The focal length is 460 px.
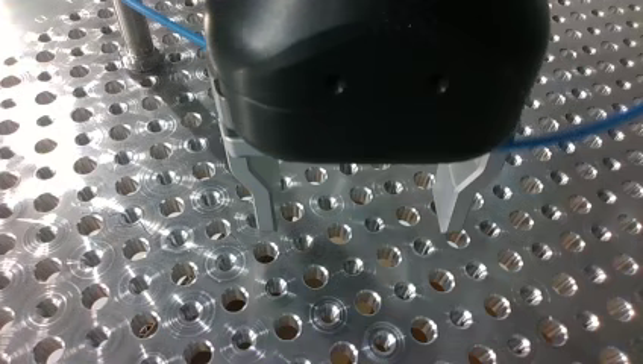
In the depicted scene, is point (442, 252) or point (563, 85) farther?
point (563, 85)

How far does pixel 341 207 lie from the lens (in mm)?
179

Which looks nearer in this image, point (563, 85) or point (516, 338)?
point (516, 338)

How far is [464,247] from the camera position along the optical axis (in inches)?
6.80

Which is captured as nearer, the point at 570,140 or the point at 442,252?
the point at 442,252

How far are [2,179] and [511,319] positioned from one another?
193 mm

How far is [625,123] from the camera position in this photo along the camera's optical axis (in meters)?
0.22

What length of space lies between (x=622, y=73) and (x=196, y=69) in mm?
217

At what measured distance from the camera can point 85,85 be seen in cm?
20.6

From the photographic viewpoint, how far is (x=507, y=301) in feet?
0.53

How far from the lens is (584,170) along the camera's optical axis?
0.655 feet

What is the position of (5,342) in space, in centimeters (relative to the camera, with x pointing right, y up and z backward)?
(-9.9, -4.5, -14.1)

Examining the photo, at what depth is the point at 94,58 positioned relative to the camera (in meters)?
0.22

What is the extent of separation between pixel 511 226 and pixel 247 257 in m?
0.10

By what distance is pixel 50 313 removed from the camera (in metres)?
0.15

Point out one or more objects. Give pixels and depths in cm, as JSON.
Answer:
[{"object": "post", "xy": [138, 34], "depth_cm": 20.0}]

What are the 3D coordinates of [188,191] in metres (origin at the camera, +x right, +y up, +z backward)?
(-0.053, 0.002, -0.177)

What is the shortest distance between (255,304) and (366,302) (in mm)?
38
